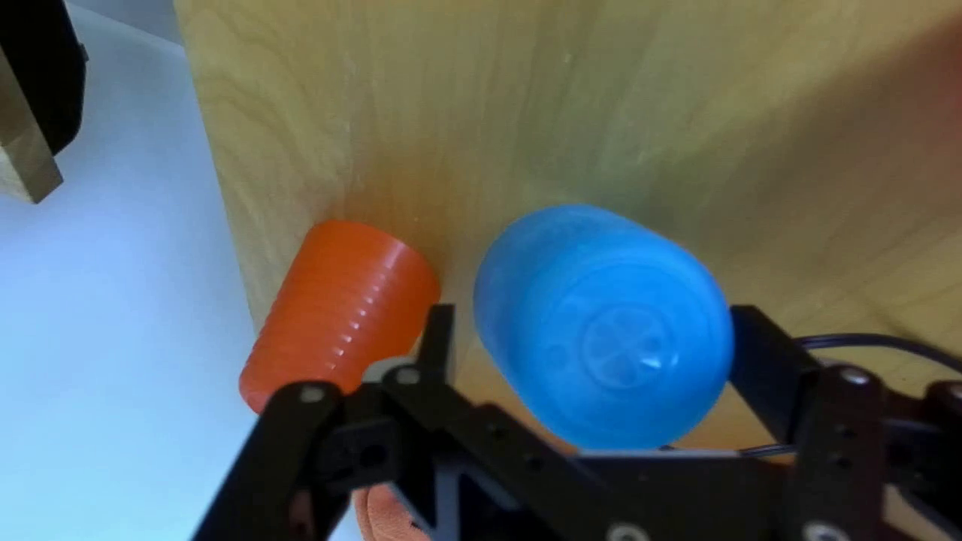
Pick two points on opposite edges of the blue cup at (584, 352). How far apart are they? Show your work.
Actual size ≈ 6.0 cm
Endpoints: (539, 420), (661, 237)
Size in the image = √((661 - 539)² + (420 - 237)²) = 220 px
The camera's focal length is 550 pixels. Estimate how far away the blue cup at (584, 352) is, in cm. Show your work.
Distance from the camera = focal length × actual size / size in the image = 550 × 6.0 / 220 = 15.0 cm
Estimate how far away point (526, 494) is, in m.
0.078
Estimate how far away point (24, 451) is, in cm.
61.1
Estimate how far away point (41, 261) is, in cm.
73.2
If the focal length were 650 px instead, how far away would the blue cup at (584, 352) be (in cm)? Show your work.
Distance from the camera = focal length × actual size / size in the image = 650 × 6.0 / 220 = 17.7 cm
